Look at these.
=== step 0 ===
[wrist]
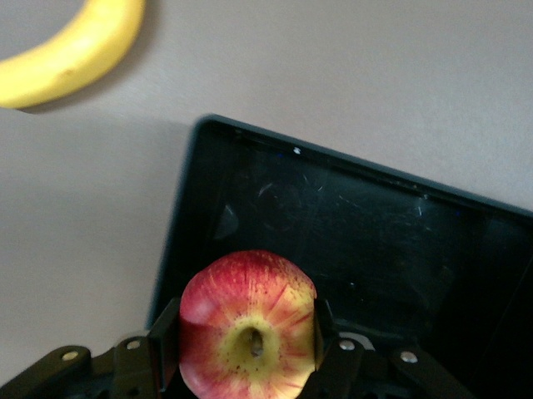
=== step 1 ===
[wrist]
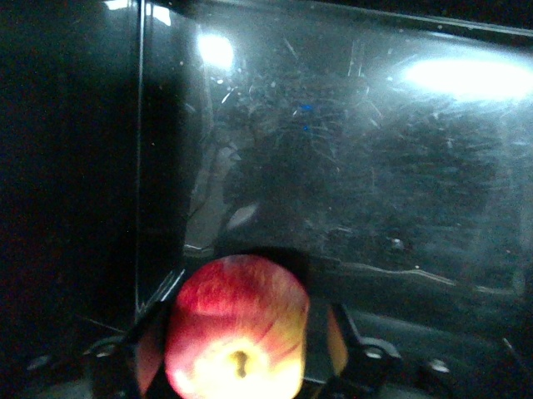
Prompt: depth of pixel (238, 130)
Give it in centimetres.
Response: 16.7 cm

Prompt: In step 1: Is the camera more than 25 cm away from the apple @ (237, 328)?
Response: No

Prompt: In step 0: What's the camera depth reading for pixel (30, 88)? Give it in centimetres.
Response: 27.3 cm

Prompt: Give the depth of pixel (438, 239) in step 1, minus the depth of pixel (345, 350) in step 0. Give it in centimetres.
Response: 5.6 cm

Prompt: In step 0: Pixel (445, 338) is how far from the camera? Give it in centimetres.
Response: 31.9 cm

